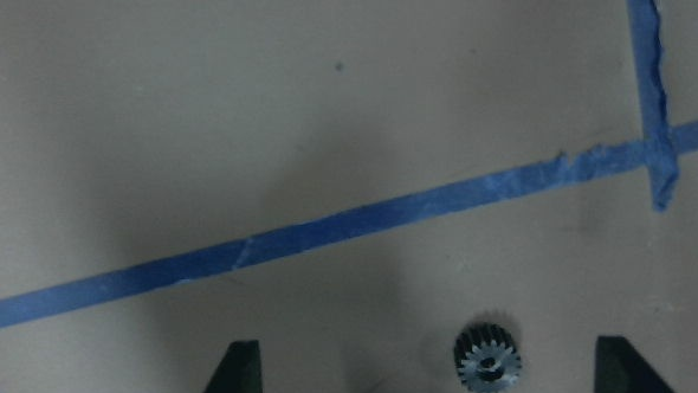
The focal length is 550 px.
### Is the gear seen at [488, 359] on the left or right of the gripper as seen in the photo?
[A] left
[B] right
[B]

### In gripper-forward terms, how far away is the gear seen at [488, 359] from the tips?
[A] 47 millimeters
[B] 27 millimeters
[B]

